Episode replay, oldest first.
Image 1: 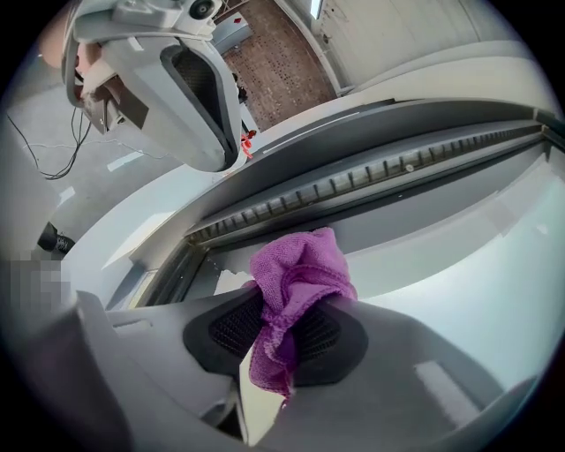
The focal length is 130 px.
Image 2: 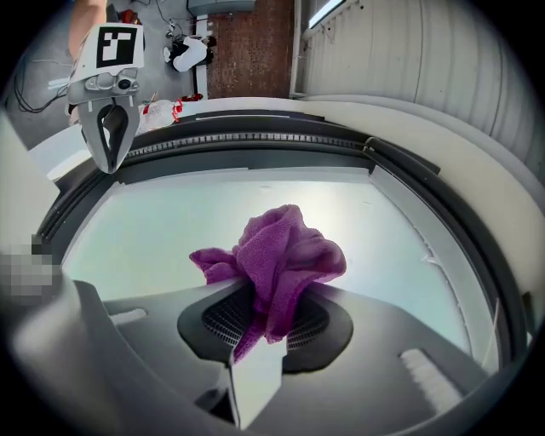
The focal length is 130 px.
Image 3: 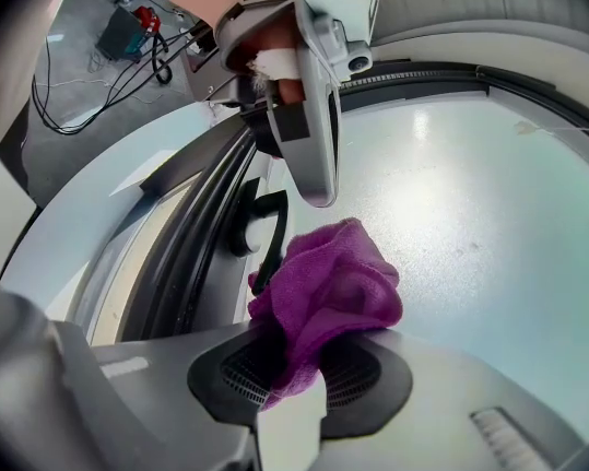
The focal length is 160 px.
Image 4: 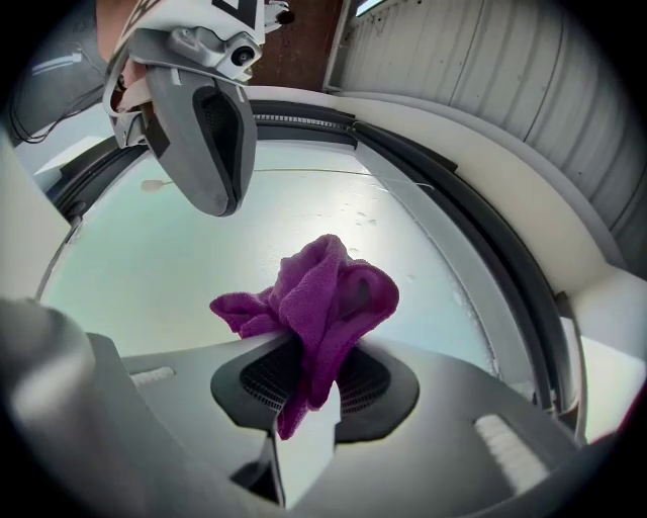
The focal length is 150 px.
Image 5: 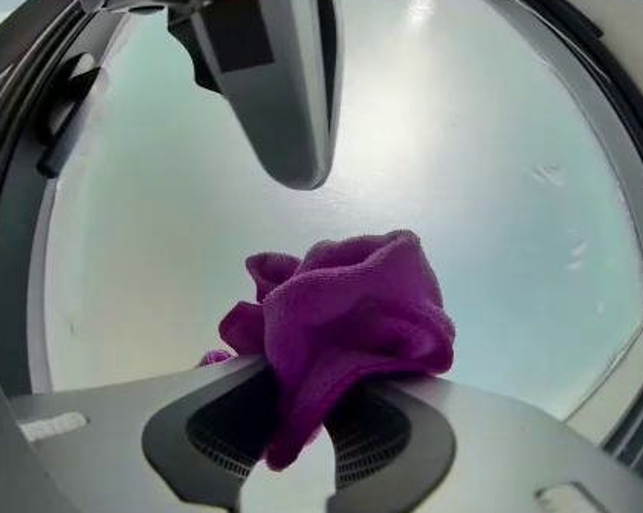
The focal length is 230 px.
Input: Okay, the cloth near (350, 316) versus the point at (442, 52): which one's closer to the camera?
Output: the cloth near (350, 316)
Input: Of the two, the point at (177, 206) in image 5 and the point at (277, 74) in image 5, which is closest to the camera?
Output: the point at (277, 74) in image 5
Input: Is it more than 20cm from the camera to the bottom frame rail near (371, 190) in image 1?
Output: no
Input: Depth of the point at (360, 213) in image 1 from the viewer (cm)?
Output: approx. 9.9cm
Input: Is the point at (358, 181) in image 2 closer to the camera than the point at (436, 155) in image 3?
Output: no
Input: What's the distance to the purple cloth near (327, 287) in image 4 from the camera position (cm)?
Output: approx. 9.1cm
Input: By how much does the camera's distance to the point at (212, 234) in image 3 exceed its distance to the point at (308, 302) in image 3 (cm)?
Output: approx. 6.1cm
